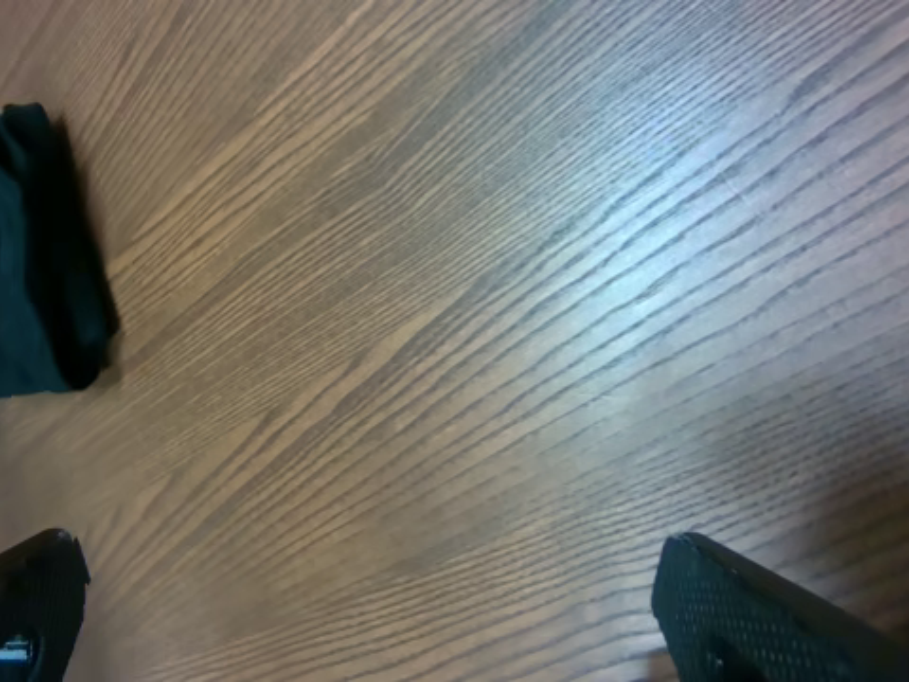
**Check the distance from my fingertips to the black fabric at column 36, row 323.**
0.432 m

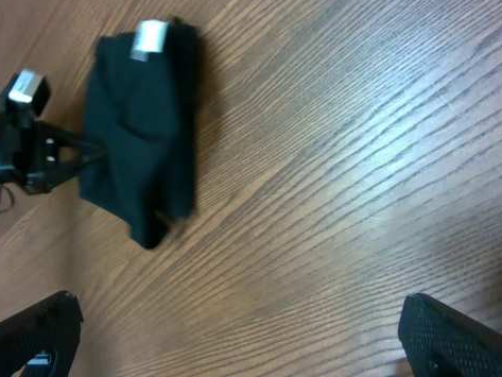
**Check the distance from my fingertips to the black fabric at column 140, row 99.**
0.299 m

